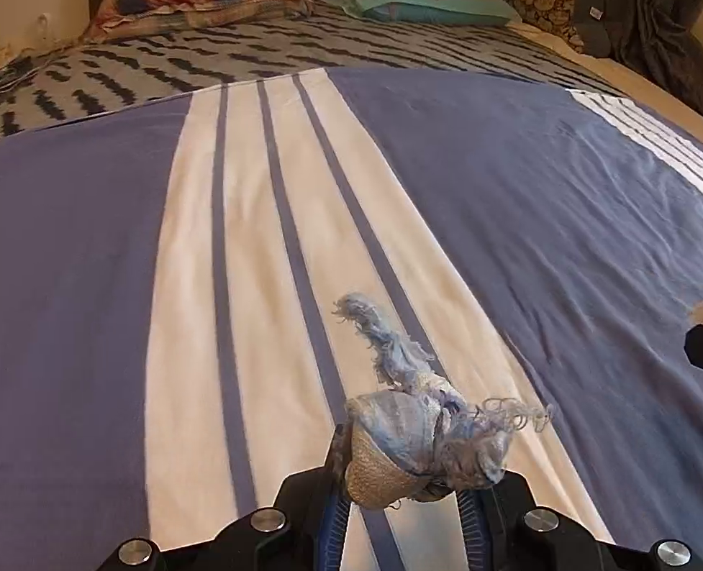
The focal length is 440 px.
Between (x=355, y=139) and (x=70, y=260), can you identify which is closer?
(x=70, y=260)

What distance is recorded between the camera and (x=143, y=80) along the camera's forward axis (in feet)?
2.27

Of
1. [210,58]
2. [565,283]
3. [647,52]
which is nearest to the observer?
[565,283]

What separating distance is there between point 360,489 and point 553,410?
147 millimetres

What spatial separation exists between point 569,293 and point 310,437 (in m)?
0.20

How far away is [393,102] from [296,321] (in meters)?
0.38

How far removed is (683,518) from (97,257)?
0.41 m

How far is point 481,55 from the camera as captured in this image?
89.4 cm

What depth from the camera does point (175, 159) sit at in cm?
41.1

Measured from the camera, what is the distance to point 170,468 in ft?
0.60

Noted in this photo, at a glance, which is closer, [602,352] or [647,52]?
[602,352]

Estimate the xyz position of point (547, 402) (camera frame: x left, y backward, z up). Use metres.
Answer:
(-0.101, -0.208, -0.060)

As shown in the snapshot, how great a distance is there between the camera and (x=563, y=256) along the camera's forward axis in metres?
0.30

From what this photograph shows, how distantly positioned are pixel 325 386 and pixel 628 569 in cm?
17.8

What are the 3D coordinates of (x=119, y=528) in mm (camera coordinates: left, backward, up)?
(108, -157, -104)

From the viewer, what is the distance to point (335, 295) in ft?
0.88

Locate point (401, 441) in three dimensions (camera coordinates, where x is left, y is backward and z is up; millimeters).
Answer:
(-11, -97, -36)

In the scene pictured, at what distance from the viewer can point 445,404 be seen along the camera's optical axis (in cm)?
10.4

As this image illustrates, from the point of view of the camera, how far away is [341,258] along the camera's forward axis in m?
0.29

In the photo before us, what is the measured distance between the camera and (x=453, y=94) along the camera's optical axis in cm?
57.4

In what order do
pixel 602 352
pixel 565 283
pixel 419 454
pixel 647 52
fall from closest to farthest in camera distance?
1. pixel 419 454
2. pixel 602 352
3. pixel 565 283
4. pixel 647 52

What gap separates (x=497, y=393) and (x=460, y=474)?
0.14 meters
